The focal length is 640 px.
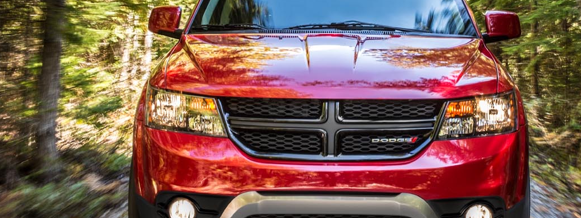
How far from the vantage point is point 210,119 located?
2.85 meters

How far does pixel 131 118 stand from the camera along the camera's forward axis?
7.61m

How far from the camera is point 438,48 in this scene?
3.30 m

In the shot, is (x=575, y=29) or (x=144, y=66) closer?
(x=575, y=29)

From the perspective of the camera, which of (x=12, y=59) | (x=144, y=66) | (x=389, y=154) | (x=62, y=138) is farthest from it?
(x=144, y=66)

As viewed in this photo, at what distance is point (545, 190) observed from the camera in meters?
5.73

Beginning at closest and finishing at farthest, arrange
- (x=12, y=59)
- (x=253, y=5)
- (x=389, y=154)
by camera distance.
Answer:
(x=389, y=154) < (x=253, y=5) < (x=12, y=59)

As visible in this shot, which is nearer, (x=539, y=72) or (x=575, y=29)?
(x=575, y=29)

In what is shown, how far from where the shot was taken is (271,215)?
276 cm

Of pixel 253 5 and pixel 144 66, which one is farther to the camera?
pixel 144 66

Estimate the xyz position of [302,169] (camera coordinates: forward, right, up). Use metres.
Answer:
(2.72, 0.05, -0.26)

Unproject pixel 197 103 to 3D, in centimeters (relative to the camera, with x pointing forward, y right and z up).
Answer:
(288, -41, 2)

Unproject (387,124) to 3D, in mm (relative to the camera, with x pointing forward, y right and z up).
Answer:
(2768, 423, -66)

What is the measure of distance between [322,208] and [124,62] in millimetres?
4916

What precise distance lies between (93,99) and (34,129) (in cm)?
71

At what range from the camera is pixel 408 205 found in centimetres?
269

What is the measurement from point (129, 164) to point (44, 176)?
3.87ft

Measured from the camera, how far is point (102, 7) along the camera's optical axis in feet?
18.0

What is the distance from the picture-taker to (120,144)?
675cm

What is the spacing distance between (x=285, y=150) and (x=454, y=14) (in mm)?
1739

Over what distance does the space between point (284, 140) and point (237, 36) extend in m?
0.94

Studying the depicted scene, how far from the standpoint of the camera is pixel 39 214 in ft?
13.8

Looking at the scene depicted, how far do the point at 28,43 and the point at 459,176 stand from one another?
3.53 metres
